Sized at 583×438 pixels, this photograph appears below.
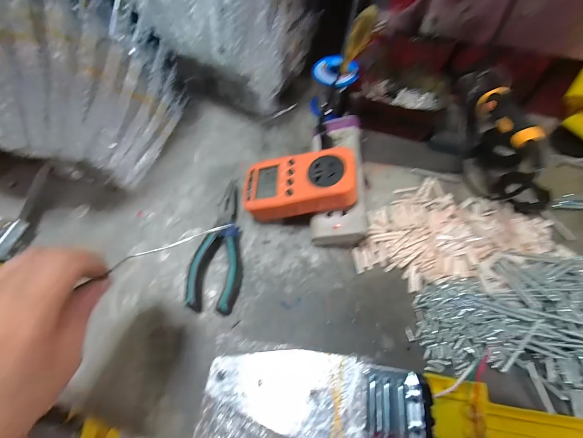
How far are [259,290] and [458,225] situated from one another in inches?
9.51

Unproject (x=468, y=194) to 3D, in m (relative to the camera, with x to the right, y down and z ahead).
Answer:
(0.222, -0.030, 0.327)

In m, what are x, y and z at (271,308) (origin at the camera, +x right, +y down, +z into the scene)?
(-0.021, 0.094, 0.275)

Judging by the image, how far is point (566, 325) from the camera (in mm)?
241

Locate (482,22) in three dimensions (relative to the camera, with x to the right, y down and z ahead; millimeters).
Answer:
(231, -236, 313)

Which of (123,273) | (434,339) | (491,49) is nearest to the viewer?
(434,339)

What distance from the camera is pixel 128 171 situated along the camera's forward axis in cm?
33.6

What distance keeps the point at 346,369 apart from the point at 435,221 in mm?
198

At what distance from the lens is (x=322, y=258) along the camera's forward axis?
29.9 cm

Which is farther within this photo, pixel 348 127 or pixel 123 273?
pixel 348 127

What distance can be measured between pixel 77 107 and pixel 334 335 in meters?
0.348

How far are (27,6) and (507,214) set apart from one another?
0.503 m

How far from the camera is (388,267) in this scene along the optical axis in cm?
29.1

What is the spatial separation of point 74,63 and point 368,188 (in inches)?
13.35

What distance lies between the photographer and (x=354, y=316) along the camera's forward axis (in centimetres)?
27.0

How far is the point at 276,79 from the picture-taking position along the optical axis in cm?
37.4

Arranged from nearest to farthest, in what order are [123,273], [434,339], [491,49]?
1. [434,339]
2. [123,273]
3. [491,49]

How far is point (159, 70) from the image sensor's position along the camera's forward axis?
33.2 centimetres

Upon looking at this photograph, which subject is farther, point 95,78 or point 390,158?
point 390,158

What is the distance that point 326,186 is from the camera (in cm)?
26.9

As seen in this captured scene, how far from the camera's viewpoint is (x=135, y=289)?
0.289 meters

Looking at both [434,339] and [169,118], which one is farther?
[169,118]

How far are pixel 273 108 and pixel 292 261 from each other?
0.244 metres
